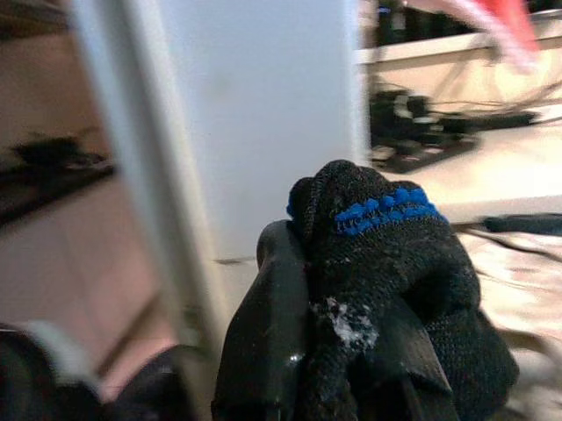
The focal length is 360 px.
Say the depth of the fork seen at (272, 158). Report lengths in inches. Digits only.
Can't see any fork
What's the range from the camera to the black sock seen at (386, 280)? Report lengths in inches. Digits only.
2.5
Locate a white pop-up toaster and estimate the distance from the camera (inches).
Not found
